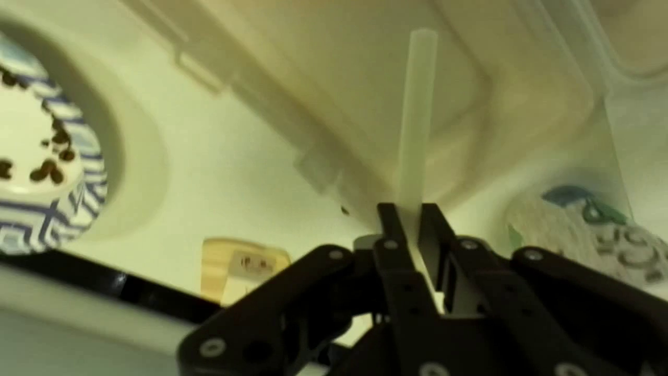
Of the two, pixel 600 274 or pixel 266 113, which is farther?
pixel 266 113

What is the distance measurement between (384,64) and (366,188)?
0.076 meters

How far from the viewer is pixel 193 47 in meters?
0.193

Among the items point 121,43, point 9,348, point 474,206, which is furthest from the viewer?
point 9,348

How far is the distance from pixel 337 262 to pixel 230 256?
0.189 metres

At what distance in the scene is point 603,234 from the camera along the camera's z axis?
0.202 m

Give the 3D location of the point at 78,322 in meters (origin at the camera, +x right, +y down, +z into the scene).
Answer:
(-0.224, 0.116, 0.333)

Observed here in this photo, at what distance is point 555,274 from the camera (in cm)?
11.1

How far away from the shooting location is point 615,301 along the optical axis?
0.323 feet

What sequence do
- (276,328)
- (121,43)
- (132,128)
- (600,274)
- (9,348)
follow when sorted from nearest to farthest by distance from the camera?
(276,328) → (600,274) → (121,43) → (132,128) → (9,348)

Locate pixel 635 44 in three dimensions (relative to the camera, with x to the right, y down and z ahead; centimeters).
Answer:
(15.2, -7.4, 19.5)

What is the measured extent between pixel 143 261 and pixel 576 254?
0.293 m

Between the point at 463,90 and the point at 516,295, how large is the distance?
0.155m

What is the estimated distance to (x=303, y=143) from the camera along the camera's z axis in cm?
21.7

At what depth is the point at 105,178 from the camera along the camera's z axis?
0.724 feet

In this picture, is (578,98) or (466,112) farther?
(466,112)

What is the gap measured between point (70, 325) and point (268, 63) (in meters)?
0.293

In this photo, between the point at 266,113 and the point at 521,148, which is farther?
the point at 521,148

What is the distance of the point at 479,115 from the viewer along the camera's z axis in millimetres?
229

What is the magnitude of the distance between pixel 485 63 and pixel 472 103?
0.024 meters

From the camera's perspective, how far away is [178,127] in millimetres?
239

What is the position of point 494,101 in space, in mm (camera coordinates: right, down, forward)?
(93, -52, 224)

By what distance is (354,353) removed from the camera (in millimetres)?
85
